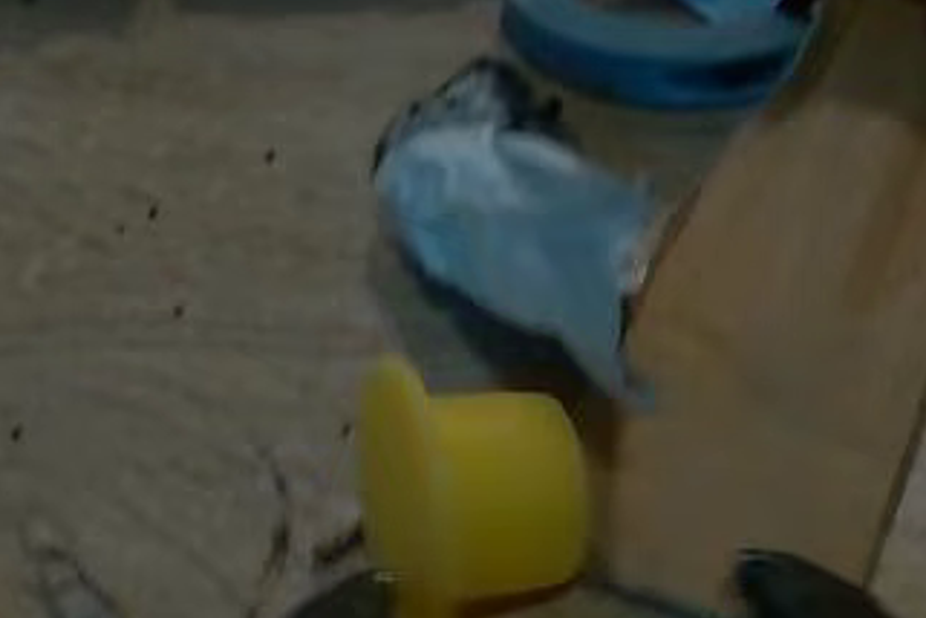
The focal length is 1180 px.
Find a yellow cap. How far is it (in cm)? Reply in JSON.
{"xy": [465, 486], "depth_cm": 11.0}
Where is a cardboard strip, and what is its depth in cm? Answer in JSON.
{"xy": [817, 301], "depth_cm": 13.8}
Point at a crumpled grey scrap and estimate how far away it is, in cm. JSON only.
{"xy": [514, 229], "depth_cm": 12.9}
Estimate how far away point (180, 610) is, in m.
0.128
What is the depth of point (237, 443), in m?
0.142
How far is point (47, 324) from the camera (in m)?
0.158
